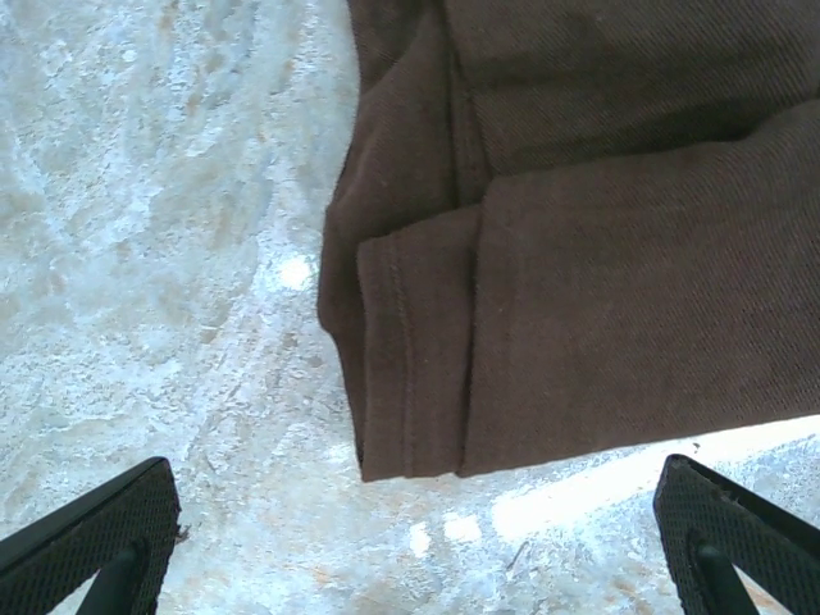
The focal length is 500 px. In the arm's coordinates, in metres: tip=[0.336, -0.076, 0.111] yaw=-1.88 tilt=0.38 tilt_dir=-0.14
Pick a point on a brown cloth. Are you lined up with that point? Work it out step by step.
Brown cloth: at (570, 255)
Spot straight below the gripper: (430, 391)
Offset right in the picture ≈ 0.043 m
Offset up in the picture ≈ 0.044 m
Picture right, in the arm's axes = (cos(yaw), sin(yaw)) = (cos(-1.88), sin(-1.88)) = (-0.304, -0.953)
Picture up, in the arm's axes = (-sin(yaw), cos(yaw)) = (0.953, -0.304)
Move = offset right × picture right + offset up × picture up = 0.043 × (-0.304, -0.953) + 0.044 × (0.953, -0.304) = (0.029, -0.054) m
New position = tip + move = (0.336, -0.076) + (0.029, -0.054) = (0.365, -0.130) m
Distance to move = √(0.029² + (-0.054)²) = 0.061 m
Lined up (within 0.02 m)? 0.061 ≥ 0.02, so no
